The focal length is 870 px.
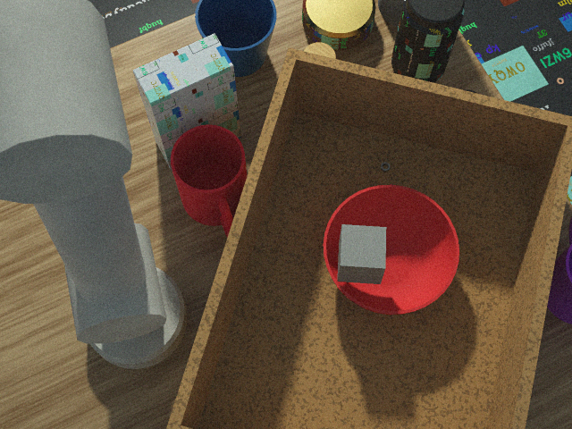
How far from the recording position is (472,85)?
3.312ft

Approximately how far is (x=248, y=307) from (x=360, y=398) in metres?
0.15

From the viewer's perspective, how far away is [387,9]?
1.02 metres

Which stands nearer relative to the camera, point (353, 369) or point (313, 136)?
point (353, 369)

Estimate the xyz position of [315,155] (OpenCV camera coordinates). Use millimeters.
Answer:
(33, -67, 975)

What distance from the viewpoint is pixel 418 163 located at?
0.97 meters

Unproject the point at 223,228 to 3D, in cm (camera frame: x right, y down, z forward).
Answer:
(-6.6, 1.5, 92.1)

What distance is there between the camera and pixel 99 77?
45.1 cm

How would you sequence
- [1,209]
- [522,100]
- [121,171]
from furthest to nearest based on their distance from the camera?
[522,100] → [1,209] → [121,171]

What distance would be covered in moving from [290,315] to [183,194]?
0.554 feet

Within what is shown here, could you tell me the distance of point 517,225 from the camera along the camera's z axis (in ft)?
3.10

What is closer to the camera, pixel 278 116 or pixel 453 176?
pixel 278 116

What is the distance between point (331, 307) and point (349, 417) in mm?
115

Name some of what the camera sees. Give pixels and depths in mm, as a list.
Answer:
- cup (239,29): 1029 mm
- bowl (408,248): 932 mm
- block (362,254): 844 mm
- mug (209,169): 968 mm

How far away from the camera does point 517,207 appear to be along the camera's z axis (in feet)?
3.13

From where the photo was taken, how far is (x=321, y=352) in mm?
897

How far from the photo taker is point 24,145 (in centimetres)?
42.1

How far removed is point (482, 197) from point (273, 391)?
311mm
